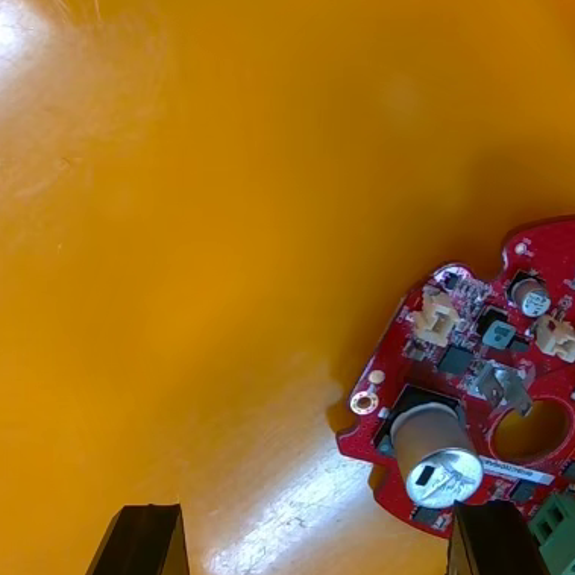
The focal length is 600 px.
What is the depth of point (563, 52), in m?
0.123
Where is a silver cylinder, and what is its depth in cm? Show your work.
Position in the image: (434, 458)
Edges: (401, 469), (469, 440)
Span in pixels = sqrt((469 - 401)^2 + (469 - 440)^2) = 74 px
True span: about 1.5 cm
Distance = focal length * true span / span in pixels = 600 * 1.5 / 74 = 12.2 cm
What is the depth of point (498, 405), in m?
0.128
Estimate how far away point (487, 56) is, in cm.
12.0
